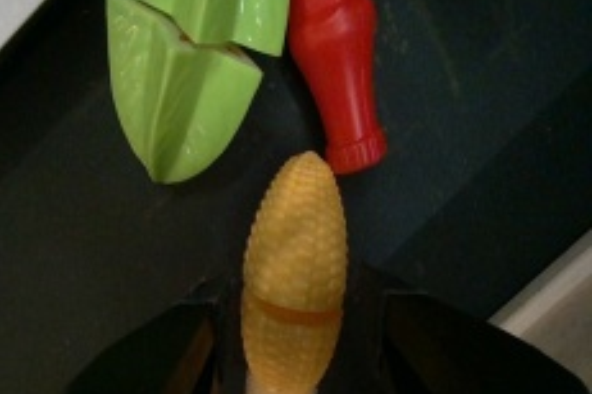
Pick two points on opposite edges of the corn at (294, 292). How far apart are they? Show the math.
Real span ≈ 3.6 cm
Edges: (242, 292), (344, 292)
Apparent span = 344 - 242 = 102 px
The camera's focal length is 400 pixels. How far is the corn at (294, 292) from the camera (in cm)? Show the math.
Depth = focal length × real span / apparent span = 400 × 3.6 / 102 = 14.1 cm
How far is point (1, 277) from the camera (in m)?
0.17
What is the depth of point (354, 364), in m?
0.18
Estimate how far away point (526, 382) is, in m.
0.07
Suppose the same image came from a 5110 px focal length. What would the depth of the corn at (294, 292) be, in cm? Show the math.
Depth = focal length × real span / apparent span = 5110 × 3.6 / 102 = 180.4 cm
